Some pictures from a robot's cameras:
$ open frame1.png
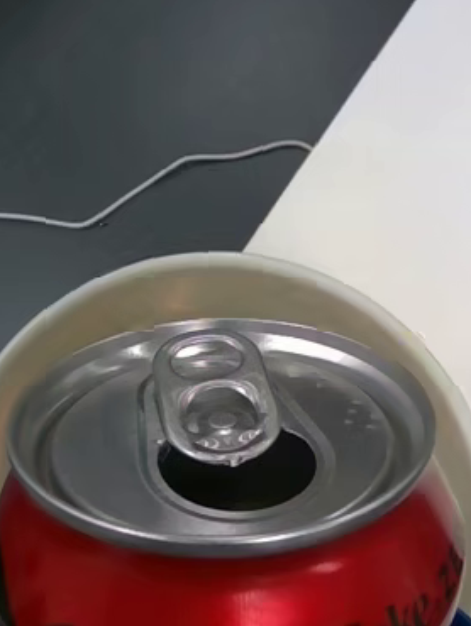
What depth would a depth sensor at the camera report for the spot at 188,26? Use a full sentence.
Seen from the camera, the spot at 188,26 lies at a depth of 1.46 meters.

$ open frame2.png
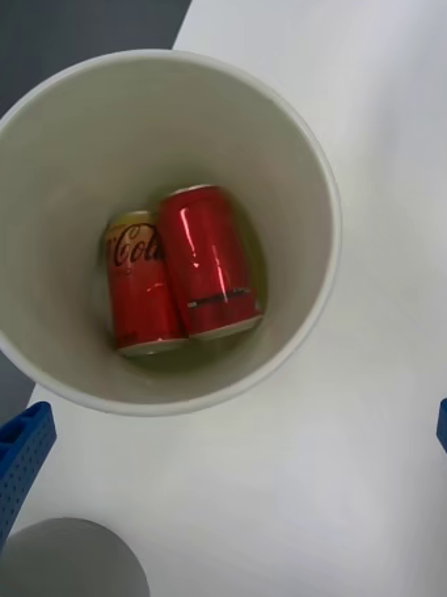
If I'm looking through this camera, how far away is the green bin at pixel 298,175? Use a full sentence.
The picture puts the green bin at pixel 298,175 at a depth of 0.33 meters.

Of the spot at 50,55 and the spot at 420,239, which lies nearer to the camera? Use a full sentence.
Comparing the spot at 50,55 with the spot at 420,239, the nearer to the camera is the spot at 420,239.

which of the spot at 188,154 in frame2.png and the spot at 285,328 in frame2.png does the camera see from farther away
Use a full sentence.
Between the spot at 285,328 in frame2.png and the spot at 188,154 in frame2.png, the one that lies farther from the camera is the spot at 188,154 in frame2.png.

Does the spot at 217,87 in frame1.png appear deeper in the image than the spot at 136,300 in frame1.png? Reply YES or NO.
YES.

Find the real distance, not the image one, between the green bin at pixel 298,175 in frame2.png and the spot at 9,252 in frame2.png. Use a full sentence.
From the green bin at pixel 298,175 in frame2.png to the spot at 9,252 in frame2.png it is 0.19 meters.

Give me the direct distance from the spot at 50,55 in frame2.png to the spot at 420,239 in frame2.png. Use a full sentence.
The spot at 50,55 in frame2.png and the spot at 420,239 in frame2.png sit about 1.24 meters from each other.

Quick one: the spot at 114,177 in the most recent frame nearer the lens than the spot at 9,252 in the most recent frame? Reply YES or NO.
NO.

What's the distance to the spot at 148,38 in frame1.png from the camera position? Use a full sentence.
From where the picture was taken, the spot at 148,38 in frame1.png is about 1.45 meters away.

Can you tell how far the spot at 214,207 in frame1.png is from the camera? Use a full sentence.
From where the picture was taken, the spot at 214,207 in frame1.png is about 1.34 meters away.

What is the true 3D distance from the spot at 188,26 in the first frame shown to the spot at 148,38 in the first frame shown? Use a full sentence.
The direct distance between the spot at 188,26 in the first frame shown and the spot at 148,38 in the first frame shown works out to 0.09 meters.

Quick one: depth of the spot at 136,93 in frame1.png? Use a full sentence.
Relative to the camera, the spot at 136,93 in frame1.png sits at a depth of 1.42 meters.

